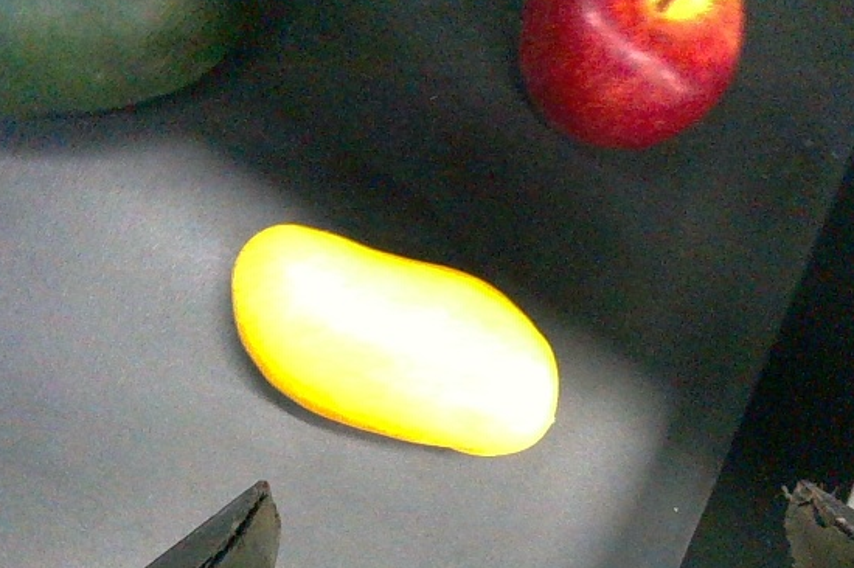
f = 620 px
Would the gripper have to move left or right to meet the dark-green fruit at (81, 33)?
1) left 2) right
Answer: 1
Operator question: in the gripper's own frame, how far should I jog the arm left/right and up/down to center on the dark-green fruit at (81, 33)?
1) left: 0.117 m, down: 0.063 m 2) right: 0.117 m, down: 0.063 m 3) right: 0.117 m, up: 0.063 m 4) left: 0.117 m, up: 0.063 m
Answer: 4
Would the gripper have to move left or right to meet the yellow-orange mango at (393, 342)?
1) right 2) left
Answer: 2
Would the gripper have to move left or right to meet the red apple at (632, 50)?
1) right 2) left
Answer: 1
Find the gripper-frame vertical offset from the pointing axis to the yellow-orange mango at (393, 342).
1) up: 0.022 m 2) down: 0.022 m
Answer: 2
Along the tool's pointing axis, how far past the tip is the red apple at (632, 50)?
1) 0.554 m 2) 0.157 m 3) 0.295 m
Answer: 2
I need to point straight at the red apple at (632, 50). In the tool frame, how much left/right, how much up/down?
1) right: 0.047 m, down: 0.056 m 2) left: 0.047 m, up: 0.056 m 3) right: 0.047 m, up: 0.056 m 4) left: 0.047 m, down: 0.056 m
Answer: 3
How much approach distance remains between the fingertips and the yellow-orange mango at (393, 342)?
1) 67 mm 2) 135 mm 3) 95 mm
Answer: 3
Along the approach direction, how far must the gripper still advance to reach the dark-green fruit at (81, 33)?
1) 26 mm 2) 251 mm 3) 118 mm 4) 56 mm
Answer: 3
